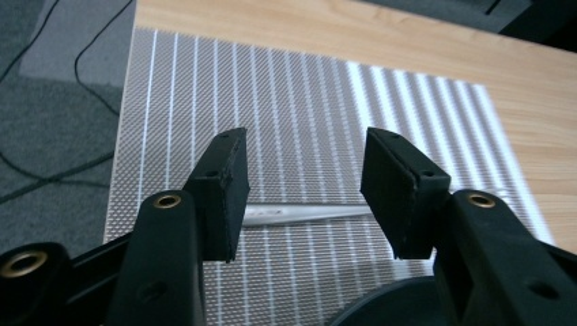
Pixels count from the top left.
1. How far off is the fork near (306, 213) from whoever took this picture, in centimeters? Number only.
16.7
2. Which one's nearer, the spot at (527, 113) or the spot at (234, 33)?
spot at (234, 33)
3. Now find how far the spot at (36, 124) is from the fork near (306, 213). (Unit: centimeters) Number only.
88.7
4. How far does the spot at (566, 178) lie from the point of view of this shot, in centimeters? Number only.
26.1
